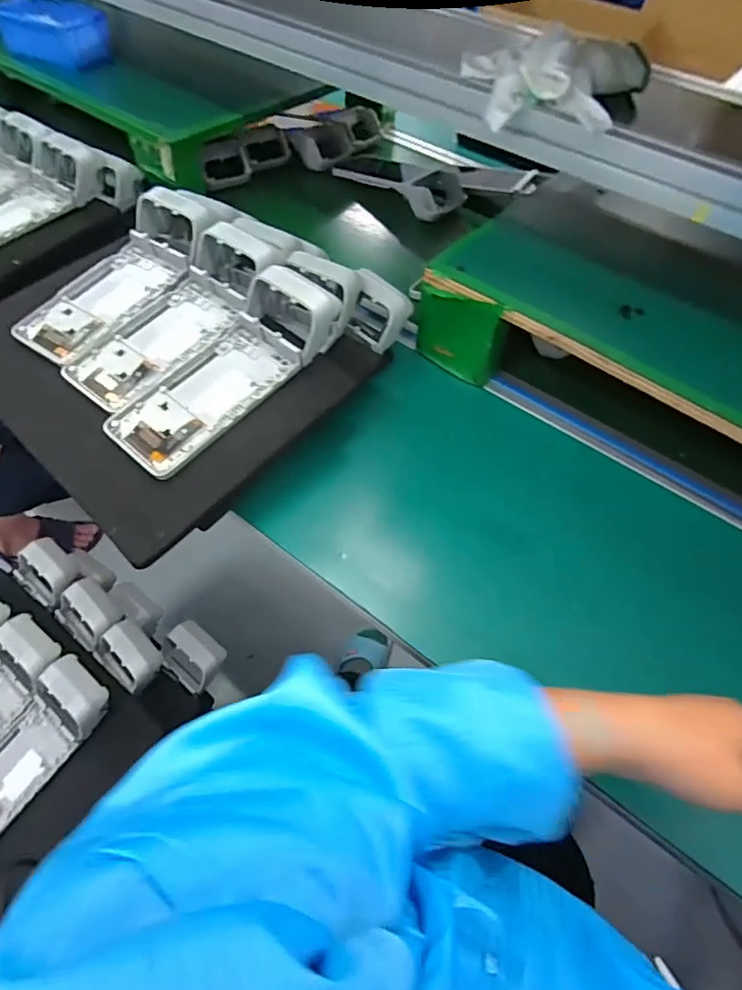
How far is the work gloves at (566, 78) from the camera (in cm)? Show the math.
Edge pixels: (460, 75), (650, 75)
Actual size ≈ 18.4 cm
Apparent size = 650 - 460 = 190 px
Focal length ≈ 520 px
Distance = focal length * actual size / apparent size = 520 * 18.4 / 190 = 50.4 cm
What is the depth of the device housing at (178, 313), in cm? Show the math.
Edge pixels: (97, 405), (270, 240)
Actual size ≈ 22.5 cm
Apparent size = sqrt((270 - 97)^2 + (405 - 240)^2) = 239 px
Distance = focal length * actual size / apparent size = 520 * 22.5 / 239 = 49.0 cm
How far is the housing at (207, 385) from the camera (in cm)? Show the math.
Edge pixels: (137, 463), (321, 286)
Actual size ≈ 22.2 cm
Apparent size = sqrt((321 - 137)^2 + (463 - 286)^2) = 255 px
Distance = focal length * actual size / apparent size = 520 * 22.2 / 255 = 45.3 cm
